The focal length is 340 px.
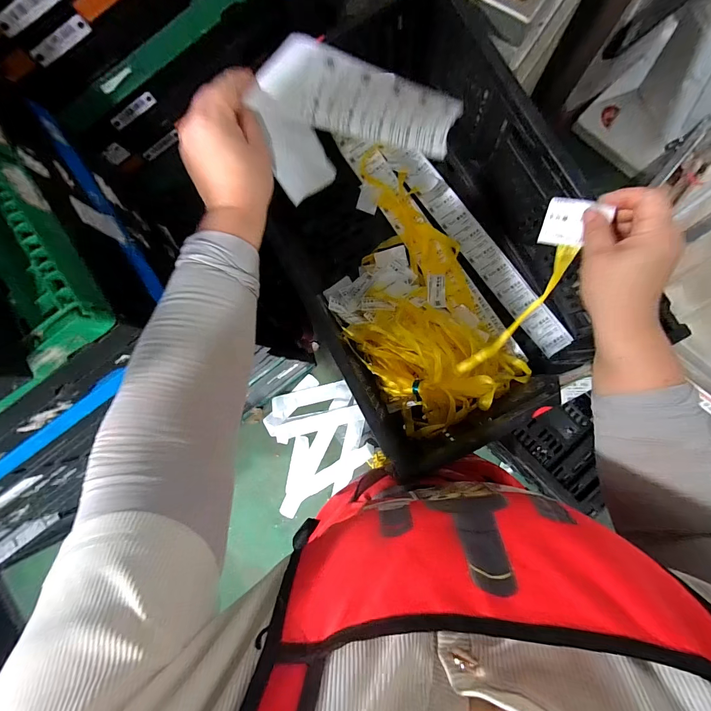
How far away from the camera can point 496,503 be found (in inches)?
9.22

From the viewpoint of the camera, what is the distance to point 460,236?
2.087 ft

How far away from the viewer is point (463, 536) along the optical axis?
204mm

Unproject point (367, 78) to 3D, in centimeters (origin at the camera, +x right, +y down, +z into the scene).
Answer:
(1.1, -26.9, 32.6)

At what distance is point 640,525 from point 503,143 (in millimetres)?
515

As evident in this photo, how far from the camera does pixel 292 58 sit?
284 mm

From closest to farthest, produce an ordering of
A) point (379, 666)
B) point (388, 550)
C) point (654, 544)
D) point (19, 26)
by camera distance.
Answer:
point (379, 666) < point (388, 550) < point (654, 544) < point (19, 26)

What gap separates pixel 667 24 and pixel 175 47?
138.0 cm

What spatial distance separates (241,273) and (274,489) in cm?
113.9

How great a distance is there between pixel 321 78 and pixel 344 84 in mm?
26

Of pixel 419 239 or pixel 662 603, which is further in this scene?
pixel 419 239

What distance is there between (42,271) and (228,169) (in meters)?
0.177

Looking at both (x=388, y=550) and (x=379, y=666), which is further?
(x=388, y=550)

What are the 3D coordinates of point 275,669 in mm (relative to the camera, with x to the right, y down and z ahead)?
(-37, 145, 155)

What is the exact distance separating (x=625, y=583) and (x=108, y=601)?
25.2cm

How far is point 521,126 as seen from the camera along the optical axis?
45.0 cm

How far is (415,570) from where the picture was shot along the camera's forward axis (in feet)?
0.607

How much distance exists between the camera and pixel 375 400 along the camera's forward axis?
0.575 m

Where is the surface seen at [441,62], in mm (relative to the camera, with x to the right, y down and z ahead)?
(138, -474, 542)

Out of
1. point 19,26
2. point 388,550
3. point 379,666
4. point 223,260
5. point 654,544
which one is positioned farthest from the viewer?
point 19,26

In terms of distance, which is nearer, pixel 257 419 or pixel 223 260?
pixel 223 260

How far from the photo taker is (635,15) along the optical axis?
2.778ft

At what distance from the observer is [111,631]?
0.466 feet
